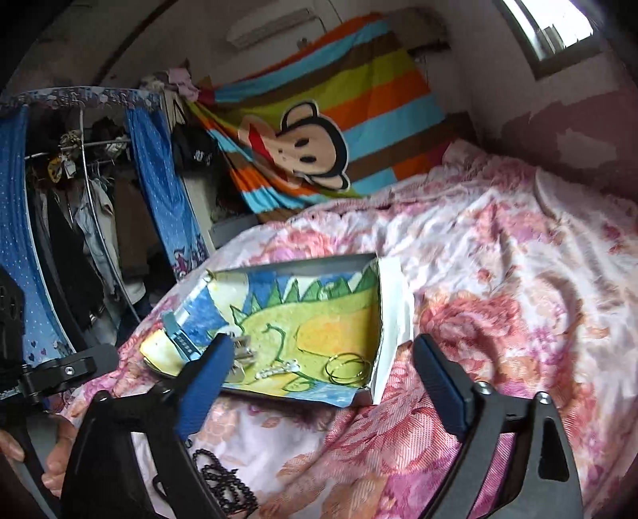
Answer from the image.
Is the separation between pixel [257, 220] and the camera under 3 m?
Yes
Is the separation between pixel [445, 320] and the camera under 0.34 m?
Yes
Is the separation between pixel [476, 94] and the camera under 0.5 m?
No
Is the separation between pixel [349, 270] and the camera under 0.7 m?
Yes
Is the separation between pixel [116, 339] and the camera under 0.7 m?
No
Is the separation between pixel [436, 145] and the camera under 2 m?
Yes
